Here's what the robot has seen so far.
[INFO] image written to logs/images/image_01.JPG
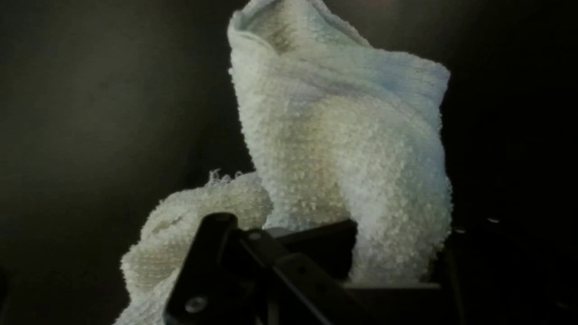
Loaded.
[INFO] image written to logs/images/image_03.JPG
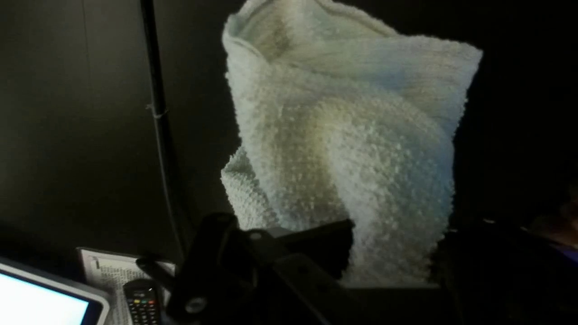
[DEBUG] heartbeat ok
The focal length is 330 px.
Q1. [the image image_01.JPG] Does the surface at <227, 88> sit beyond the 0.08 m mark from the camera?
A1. Yes.

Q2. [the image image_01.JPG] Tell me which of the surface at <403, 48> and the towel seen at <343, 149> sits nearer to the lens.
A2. towel seen at <343, 149>

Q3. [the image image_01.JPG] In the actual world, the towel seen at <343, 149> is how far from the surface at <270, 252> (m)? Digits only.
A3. 0.05

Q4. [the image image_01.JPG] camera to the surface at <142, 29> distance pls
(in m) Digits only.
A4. 0.18

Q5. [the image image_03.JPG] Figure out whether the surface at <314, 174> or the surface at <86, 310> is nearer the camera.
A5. surface at <314, 174>

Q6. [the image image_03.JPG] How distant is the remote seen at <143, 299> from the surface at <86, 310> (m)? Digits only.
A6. 0.08

